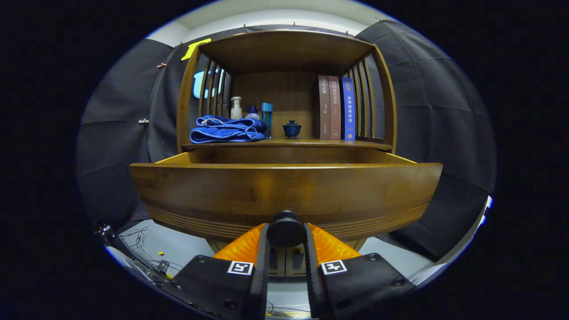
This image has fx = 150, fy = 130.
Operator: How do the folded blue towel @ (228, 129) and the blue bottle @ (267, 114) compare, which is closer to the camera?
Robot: The folded blue towel.
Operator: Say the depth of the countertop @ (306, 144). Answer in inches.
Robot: 11.6in.
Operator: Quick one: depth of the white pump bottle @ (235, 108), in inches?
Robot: 18.9in.
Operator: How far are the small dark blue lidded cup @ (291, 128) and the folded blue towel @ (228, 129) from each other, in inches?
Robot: 10.5in.
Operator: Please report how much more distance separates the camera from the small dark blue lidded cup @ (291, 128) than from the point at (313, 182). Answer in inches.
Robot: 14.8in.
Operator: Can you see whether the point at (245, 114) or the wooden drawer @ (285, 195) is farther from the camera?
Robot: The point at (245, 114).
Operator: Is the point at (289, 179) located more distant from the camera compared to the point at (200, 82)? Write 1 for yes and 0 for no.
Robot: 0
